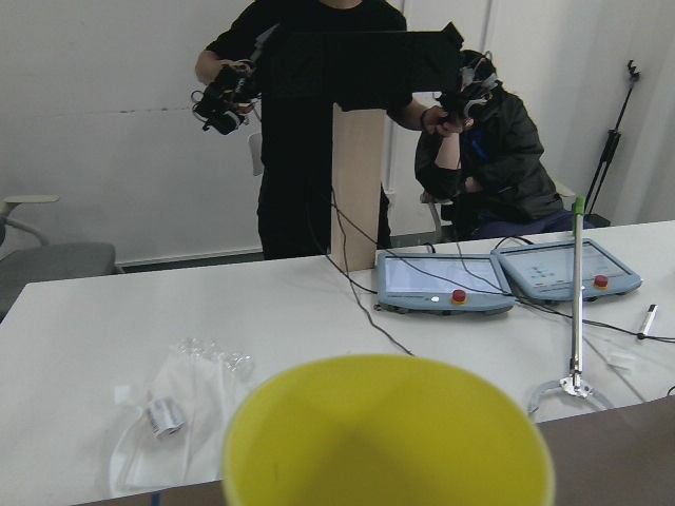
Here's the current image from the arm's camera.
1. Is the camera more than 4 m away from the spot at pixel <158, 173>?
no
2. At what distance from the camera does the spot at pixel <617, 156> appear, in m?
2.42
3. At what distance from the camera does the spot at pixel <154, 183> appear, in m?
2.28
